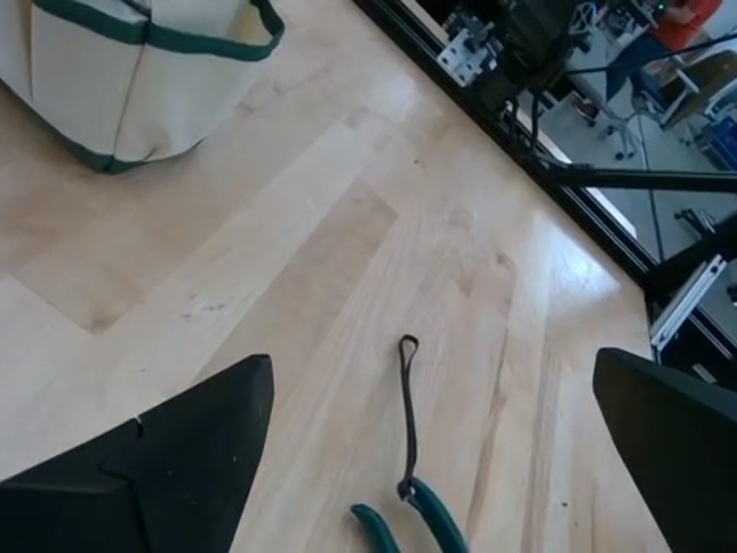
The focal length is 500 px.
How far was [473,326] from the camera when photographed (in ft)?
1.36

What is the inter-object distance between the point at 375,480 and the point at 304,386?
67 millimetres

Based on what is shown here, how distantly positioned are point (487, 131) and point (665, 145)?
463.9cm

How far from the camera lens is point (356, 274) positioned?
0.36 metres

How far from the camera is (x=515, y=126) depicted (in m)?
0.66

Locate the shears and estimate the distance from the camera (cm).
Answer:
(436, 518), 27.0 cm

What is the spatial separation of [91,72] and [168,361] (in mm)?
138

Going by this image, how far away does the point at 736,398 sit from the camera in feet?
0.25

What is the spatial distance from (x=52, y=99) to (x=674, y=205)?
13.279 feet

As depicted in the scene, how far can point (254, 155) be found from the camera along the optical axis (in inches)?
14.38

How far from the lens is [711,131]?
4.55 m

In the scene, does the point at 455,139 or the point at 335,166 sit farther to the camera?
the point at 455,139

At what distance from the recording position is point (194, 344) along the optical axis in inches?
10.37

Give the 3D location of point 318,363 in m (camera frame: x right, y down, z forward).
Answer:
(-0.030, 0.053, 0.304)

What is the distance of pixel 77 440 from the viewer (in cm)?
21.1

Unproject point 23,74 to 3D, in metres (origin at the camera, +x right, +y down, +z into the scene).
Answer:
(-0.163, -0.095, 0.239)

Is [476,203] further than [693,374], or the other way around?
[693,374]

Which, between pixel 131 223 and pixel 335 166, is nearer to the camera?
pixel 131 223
